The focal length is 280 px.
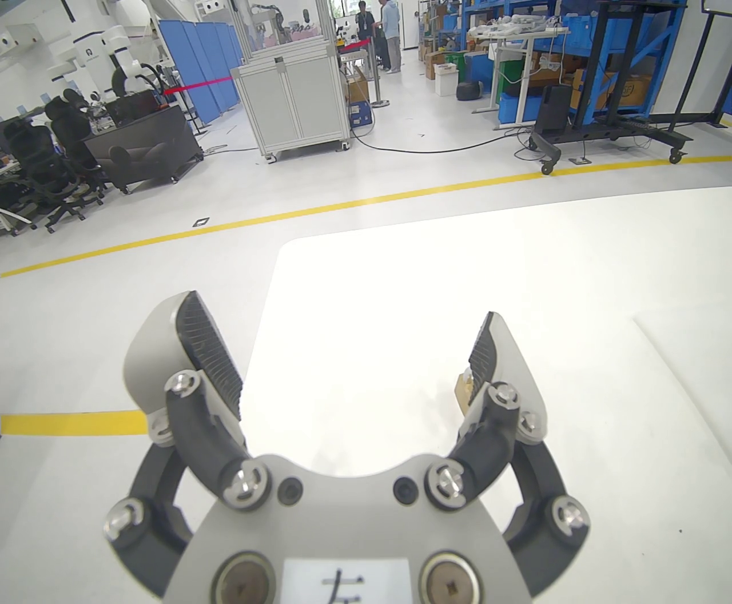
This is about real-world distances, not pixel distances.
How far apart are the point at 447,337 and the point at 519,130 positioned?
10.201 feet

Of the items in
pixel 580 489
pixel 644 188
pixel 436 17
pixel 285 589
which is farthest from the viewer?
pixel 436 17

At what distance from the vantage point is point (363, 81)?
324.0 centimetres

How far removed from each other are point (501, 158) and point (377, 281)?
7.759 ft

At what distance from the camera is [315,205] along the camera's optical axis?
202.9 centimetres

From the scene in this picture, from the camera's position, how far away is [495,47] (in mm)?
3068

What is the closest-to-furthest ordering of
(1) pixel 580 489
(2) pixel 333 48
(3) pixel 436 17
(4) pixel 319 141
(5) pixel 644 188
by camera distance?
(1) pixel 580 489 → (5) pixel 644 188 → (2) pixel 333 48 → (4) pixel 319 141 → (3) pixel 436 17

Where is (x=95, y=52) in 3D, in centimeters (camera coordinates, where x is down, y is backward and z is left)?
(-246.2, -235.0, 257.2)

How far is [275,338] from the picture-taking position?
32.3 centimetres

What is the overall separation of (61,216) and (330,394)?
4184mm

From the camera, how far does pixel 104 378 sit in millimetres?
1213

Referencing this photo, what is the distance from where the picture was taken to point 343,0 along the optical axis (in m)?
4.385

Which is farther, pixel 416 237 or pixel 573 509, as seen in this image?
pixel 416 237

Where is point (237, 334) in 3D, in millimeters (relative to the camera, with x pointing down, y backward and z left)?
(152, -1268, 554)

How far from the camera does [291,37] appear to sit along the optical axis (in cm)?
243.0

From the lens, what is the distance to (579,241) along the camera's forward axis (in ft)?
1.163

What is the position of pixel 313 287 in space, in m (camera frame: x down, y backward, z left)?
(-0.019, -0.372, 0.057)

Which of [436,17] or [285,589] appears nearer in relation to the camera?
[285,589]

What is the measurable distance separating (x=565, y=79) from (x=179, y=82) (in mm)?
5552

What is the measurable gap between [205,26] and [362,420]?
7076 mm

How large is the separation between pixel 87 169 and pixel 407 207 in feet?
11.843

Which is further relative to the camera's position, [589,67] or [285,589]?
[589,67]

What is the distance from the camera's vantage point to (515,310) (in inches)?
11.79
